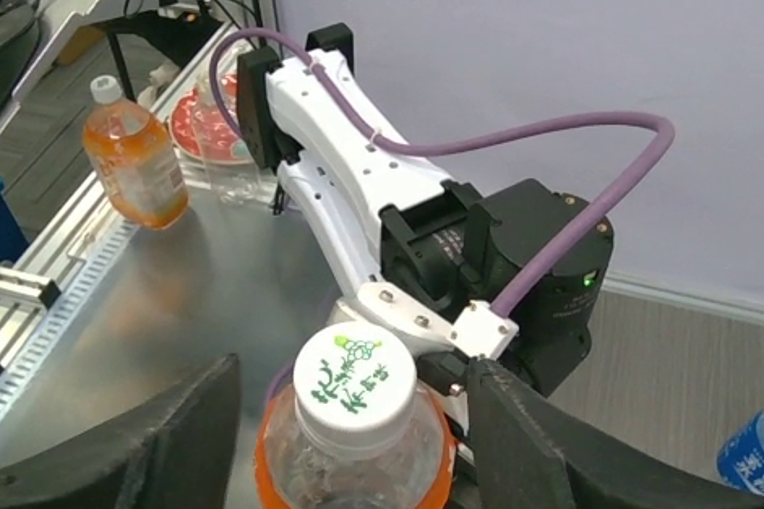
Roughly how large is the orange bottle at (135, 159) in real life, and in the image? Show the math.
Real size ≈ 19.7 cm
Edges: (96, 80), (168, 224)
Size in the image = √((168 - 96)² + (224 - 80)²) = 161 px
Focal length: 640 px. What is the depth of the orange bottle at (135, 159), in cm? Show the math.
Depth = focal length × real size / size in the image = 640 × 19.7 / 161 = 78.3 cm
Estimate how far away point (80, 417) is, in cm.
69.4
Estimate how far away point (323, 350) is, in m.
0.151
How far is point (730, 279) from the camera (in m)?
0.789
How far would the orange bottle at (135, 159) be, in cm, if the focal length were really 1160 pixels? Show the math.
Depth = focal length × real size / size in the image = 1160 × 19.7 / 161 = 141.9 cm
